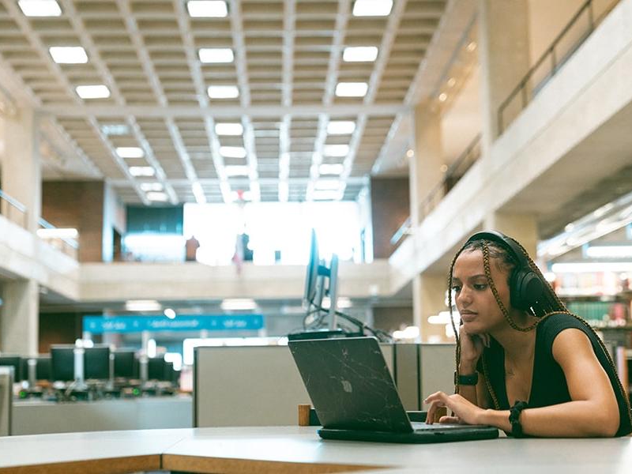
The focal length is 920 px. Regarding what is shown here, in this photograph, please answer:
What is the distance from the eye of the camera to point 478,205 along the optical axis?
44.9 ft

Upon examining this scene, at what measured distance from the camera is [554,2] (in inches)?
543

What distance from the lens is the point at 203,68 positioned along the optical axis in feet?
54.9

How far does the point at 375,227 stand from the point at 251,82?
8.87m

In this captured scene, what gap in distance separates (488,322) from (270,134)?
19122 mm

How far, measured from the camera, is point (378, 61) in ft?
54.5

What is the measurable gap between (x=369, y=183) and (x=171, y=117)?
815 centimetres

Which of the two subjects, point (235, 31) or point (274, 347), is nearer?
point (274, 347)

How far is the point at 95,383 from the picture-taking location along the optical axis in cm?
1222

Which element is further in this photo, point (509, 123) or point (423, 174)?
point (423, 174)

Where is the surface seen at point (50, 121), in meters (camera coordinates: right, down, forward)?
(-5.83, -2.54, 20.25)

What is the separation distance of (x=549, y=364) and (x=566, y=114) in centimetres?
791

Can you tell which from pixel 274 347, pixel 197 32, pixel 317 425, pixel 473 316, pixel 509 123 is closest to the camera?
pixel 473 316

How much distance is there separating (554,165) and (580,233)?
368cm

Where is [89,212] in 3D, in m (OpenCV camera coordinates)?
(-6.24, -0.66, 25.41)

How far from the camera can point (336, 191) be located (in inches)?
1093

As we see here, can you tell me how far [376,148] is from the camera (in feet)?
74.9

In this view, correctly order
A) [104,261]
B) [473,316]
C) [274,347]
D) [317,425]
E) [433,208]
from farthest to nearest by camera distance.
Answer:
[104,261] > [433,208] > [274,347] > [317,425] > [473,316]

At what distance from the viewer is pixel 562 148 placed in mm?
9756

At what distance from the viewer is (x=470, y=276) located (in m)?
2.20

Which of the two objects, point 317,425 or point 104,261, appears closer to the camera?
point 317,425

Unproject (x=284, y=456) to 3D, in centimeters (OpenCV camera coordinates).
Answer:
(-6, 40, 168)

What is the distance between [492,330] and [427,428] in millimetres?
352
